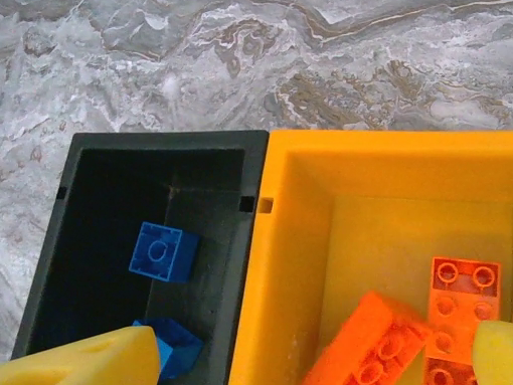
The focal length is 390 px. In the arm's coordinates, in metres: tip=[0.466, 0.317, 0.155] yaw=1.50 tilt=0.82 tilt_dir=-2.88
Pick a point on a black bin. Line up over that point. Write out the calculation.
Black bin: pixel (100, 168)
Spot straight below the gripper: (377, 334)
Offset right in the image ≈ -0.148 m
Offset up in the image ≈ 0.090 m
Image right, in the arm's axes = (cos(yaw), sin(yaw)) = (cos(1.50), sin(1.50)) = (0.071, 0.997)
Image up, in the arm's axes = (-sin(yaw), cos(yaw)) = (-0.997, 0.071)
Move = offset right × image right + offset up × image up = -0.148 × (0.071, 0.997) + 0.090 × (-0.997, 0.071) = (-0.100, -0.141) m
Goal = tip + move = (0.466, 0.317) + (-0.100, -0.141) = (0.366, 0.176) m
Distance to move = √((-0.100)² + (-0.141)²) = 0.173 m
Lined up before moving (within 0.02 m)? 0.173 ≥ 0.02, so no
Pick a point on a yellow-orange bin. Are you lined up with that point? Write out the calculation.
Yellow-orange bin: pixel (291, 255)
Spot straight below the gripper: (377, 334)
Offset right in the image ≈ -0.035 m
Offset up in the image ≈ 0.034 m
Image right, in the arm's axes = (cos(yaw), sin(yaw)) = (cos(1.50), sin(1.50)) = (0.071, 0.997)
Image up, in the arm's axes = (-sin(yaw), cos(yaw)) = (-0.997, 0.071)
Move = offset right × image right + offset up × image up = -0.035 × (0.071, 0.997) + 0.034 × (-0.997, 0.071) = (-0.036, -0.032) m
Goal = tip + move = (0.466, 0.317) + (-0.036, -0.032) = (0.430, 0.285) m
Distance to move = √((-0.036)² + (-0.032)²) = 0.048 m
Lined up (within 0.02 m)? 0.048 ≥ 0.02, so no
